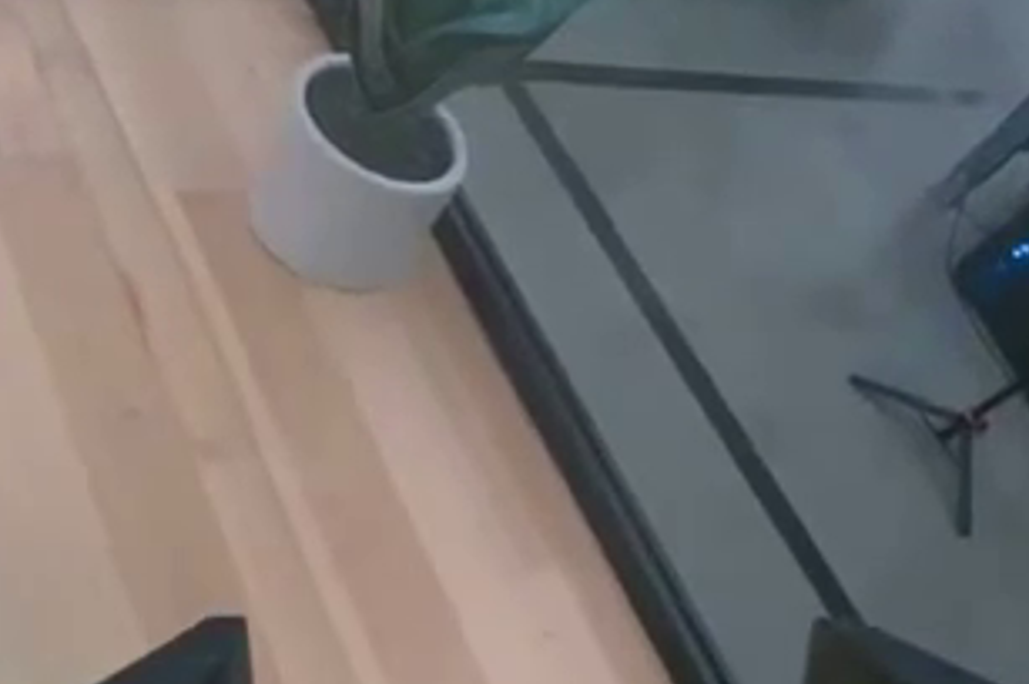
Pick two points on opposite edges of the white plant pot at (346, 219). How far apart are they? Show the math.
Real span ≈ 8.4 cm
Opposite edges: (279, 145), (433, 219)
Apparent span = √((433 - 279)² + (219 - 145)²) = 171 px
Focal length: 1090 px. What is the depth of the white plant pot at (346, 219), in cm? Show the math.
Depth = focal length · real span / apparent span = 1090 · 8.4 / 171 = 53.5 cm
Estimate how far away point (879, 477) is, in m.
2.333
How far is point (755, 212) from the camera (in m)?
2.662
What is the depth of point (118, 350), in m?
0.493
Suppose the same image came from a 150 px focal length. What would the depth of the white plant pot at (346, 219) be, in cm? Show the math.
Depth = focal length · real span / apparent span = 150 · 8.4 / 171 = 7.4 cm
